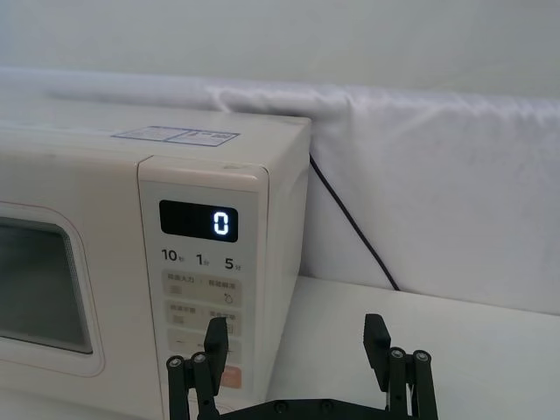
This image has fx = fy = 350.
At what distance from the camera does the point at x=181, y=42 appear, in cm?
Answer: 56.5
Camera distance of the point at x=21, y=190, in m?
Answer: 0.237
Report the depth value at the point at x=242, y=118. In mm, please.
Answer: 433
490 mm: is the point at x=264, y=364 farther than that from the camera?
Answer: no
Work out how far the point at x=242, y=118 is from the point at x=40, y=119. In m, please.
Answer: 0.213
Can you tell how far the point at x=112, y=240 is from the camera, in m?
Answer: 0.238
